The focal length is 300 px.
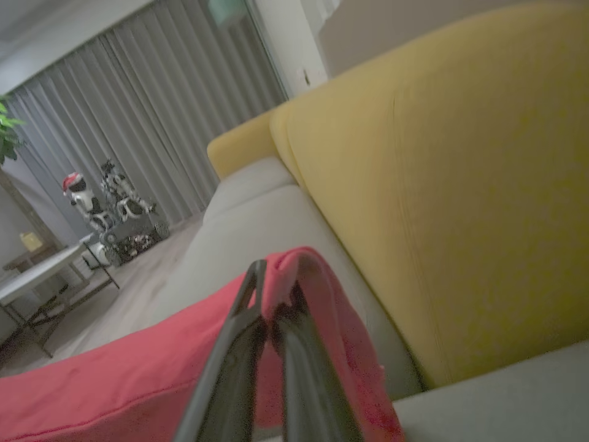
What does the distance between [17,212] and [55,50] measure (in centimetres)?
166.9

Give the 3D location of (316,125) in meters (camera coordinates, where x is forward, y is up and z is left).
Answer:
(0.642, 0.194, -0.044)

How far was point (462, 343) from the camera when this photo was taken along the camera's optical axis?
1.314 ft

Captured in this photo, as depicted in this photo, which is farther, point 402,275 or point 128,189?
point 128,189

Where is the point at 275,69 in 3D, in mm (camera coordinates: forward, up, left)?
(3224, 1557, 206)

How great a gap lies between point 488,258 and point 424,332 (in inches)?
5.63

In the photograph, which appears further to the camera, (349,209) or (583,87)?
(349,209)

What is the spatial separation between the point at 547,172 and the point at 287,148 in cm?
126.0

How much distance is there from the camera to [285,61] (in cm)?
244.0

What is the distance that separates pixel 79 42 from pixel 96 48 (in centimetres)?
15.0

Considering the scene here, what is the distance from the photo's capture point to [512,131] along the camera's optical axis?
30.7cm

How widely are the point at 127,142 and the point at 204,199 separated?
1.032m

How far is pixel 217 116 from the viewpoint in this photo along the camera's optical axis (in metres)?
3.325

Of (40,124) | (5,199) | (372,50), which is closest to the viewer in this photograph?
(372,50)

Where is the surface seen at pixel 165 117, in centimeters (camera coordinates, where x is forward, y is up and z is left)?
(325.5, 112.1, 140.1)

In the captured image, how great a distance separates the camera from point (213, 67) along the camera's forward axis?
3.189m

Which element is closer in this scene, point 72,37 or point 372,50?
point 372,50

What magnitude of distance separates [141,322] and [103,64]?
287.1 centimetres

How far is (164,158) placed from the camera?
3.367 m

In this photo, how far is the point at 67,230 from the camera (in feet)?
10.966

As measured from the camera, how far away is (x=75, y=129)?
316.3 cm

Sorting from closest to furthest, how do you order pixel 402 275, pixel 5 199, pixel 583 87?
1. pixel 583 87
2. pixel 402 275
3. pixel 5 199

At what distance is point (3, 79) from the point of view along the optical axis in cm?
288.4
